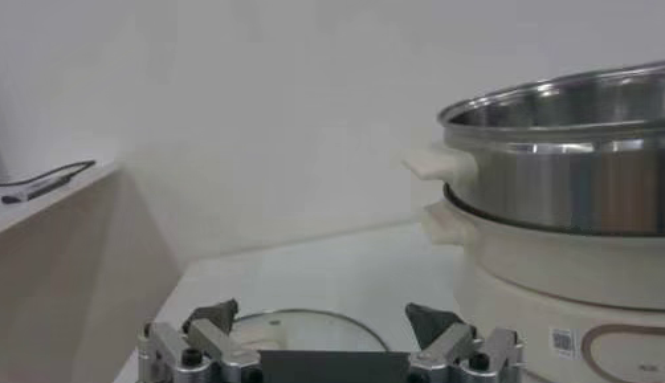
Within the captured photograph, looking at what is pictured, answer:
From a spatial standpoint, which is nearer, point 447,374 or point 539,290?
point 447,374

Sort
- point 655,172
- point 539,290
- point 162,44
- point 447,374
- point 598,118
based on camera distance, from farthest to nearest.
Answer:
point 162,44, point 598,118, point 539,290, point 655,172, point 447,374

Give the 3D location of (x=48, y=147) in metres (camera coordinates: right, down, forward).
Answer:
(-0.480, -0.074, 0.707)

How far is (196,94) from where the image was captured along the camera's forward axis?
68.9 centimetres

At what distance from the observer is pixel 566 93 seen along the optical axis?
19.63 inches

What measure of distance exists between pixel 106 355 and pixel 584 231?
841 millimetres

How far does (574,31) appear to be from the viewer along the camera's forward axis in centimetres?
68.6

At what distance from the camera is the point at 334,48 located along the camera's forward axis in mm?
677

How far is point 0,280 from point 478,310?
0.840 m

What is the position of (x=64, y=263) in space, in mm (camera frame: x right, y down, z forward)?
(-489, 130, 757)

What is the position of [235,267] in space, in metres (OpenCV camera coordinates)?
(-0.159, 0.122, 0.697)

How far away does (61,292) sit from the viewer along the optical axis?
30.39 inches

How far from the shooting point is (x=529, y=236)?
321mm

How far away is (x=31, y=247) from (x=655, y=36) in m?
1.084

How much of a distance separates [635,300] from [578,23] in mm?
531

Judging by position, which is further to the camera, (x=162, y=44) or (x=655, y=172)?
(x=162, y=44)

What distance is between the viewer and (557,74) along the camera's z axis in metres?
0.701

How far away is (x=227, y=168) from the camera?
2.355ft

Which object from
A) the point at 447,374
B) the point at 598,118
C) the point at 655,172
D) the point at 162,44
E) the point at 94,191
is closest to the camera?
the point at 447,374

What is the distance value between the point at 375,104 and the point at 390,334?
371 mm

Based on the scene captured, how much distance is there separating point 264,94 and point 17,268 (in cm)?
56.1

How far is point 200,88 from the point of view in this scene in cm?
68.7
